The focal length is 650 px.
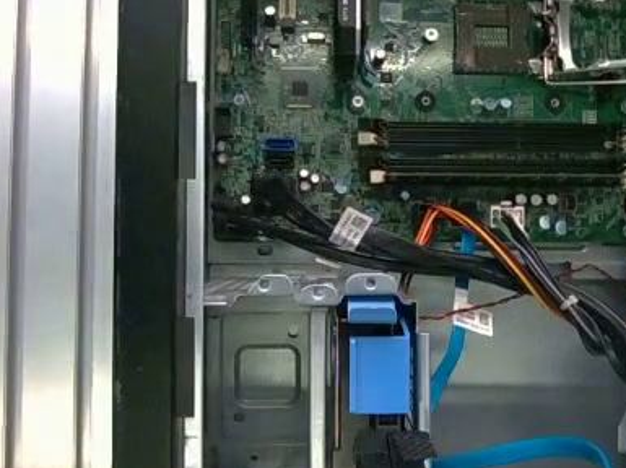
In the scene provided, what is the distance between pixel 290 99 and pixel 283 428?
0.187m

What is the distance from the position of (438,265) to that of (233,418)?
15.5 centimetres

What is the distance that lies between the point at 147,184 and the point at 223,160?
0.489ft

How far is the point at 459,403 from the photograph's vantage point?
37.7 cm

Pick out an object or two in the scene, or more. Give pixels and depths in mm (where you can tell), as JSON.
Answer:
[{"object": "blue ribbon cable", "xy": [534, 447]}, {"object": "disk", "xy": [378, 376], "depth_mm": 221}]

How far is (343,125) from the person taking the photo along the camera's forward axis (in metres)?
0.362

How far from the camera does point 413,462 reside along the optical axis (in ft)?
0.482

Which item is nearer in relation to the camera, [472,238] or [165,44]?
[165,44]

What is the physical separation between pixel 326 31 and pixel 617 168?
0.180 metres

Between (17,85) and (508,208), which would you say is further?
(17,85)

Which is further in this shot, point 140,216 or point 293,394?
point 293,394

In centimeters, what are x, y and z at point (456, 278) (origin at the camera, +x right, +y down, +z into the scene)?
(7.1, 2.2, 31.9)

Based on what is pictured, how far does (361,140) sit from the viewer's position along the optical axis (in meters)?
0.342

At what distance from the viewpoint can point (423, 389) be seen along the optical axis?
231 millimetres

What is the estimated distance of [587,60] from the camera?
0.360 m

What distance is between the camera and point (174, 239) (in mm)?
204

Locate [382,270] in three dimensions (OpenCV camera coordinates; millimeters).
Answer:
(33, 17, 305)

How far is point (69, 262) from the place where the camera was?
0.381 metres
